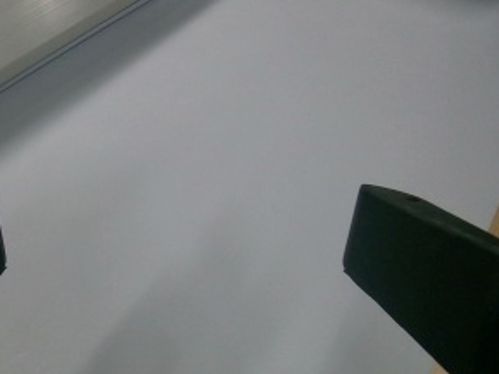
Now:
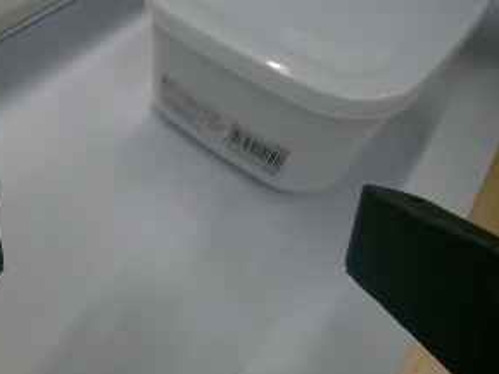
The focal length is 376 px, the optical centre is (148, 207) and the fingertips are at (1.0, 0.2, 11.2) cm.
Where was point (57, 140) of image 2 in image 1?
[85, 157]
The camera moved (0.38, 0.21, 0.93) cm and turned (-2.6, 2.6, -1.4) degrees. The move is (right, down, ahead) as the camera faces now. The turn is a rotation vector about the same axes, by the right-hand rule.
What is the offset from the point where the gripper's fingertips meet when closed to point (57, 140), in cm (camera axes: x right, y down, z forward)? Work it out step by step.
Same point in image 1: (85, 157)
Lens distortion: small
Corrected for the turn = (85, 157) rotated by (2.6, -2.6, 1.4) degrees = (68, 137)
Shift in x = 68 - 57 = 11 px
Pixels from centre = 68 - 148 = -80 px
Depth = (focal length * move right - pixels from centre * move ahead) / shift = (376 * 0.38 - (-80) * 0.93) / 11 = (142.88 - (-74.4)) / 11 = 217.28 / 11 = 19.8 cm
Right of the camera = (x - centre x) * depth / focal length = (57 - 148) * 19.8 / 376 = -4.8 cm
Down from the camera = (y - centre y) * depth / focal length = (140 - 207) * 19.8 / 376 = -3.5 cm
From the fingertips = (right, down, depth) - fingertips = (-4.8, -3.5, 19.8) - (1.0, 0.2, 11.2) = (-5.8, -3.7, 8.6) cm
Is that point where the fingertips would close? no
